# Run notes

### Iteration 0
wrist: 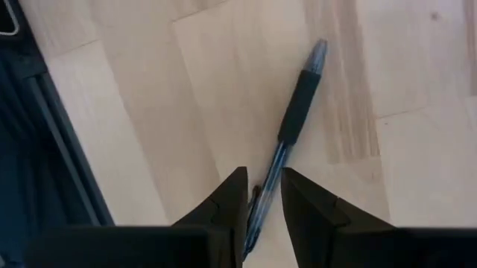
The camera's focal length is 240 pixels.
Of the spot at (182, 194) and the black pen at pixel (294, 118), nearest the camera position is the black pen at pixel (294, 118).

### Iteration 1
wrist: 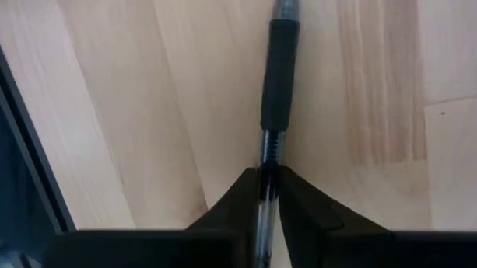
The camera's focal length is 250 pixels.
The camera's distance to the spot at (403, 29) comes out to 6.7 centimetres.
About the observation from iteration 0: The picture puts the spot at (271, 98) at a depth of 13.9 centimetres.
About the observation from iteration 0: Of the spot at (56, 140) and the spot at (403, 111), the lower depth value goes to the spot at (403, 111).
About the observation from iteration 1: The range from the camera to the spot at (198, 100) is 8.7 centimetres.
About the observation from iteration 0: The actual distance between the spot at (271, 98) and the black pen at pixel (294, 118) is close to 1.8 centimetres.
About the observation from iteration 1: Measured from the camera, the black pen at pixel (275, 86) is 7.9 centimetres away.
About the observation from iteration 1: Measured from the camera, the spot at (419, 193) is 8.2 centimetres away.
